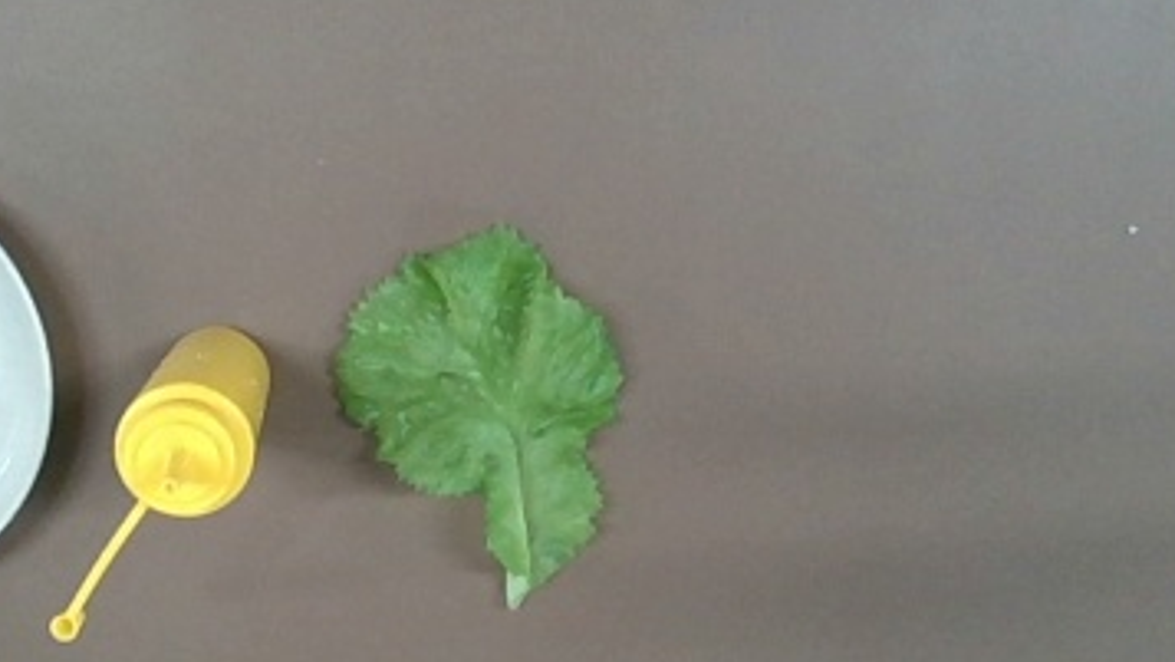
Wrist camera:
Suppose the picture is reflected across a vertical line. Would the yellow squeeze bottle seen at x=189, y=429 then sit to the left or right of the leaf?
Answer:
right
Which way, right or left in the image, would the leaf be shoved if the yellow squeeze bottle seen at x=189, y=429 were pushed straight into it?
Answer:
right
